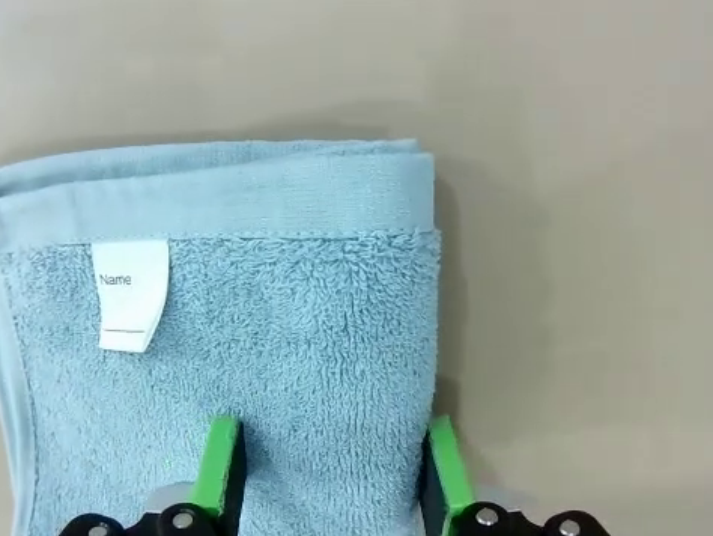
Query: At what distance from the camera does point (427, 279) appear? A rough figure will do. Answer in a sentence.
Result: The camera is 5 in from point (427, 279).
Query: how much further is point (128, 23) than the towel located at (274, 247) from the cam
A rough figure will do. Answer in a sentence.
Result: The gap is 1 in.
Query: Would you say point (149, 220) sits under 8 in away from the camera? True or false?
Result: true
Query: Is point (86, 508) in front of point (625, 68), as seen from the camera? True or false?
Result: false
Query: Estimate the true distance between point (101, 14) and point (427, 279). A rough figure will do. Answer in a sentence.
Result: They're about 6 in apart.
